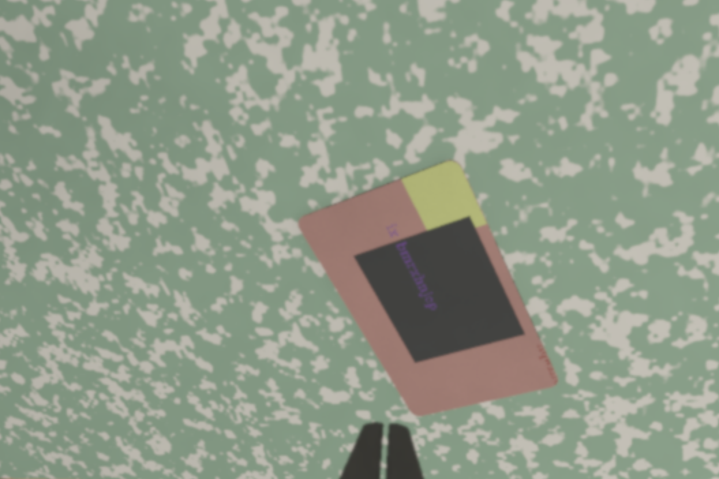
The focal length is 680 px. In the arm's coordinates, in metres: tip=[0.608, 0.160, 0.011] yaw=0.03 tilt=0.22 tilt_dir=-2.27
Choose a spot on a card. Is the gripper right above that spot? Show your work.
Card: pixel (431, 291)
Where the gripper would land: (445, 207)
Error right in the picture ≈ -0.002 m
Error up in the picture ≈ -0.030 m
Picture right, in the arm's axes = (cos(yaw), sin(yaw)) = (cos(0.03), sin(0.03)) = (1.000, 0.030)
Picture up, in the arm's axes = (-sin(yaw), cos(yaw)) = (-0.030, 1.000)
Move = error right · picture right + error up · picture up = -0.002 · (1.000, 0.030) + (-0.030) · (-0.030, 1.000) = (-0.001, -0.030) m
Target = tip + move = (0.608, 0.160) + (-0.001, -0.030) = (0.607, 0.130) m
Length of the move = √((-0.001)² + (-0.030)²) = 0.030 m
Lined up (within 0.02 m)? 0.030 ≥ 0.02, so no
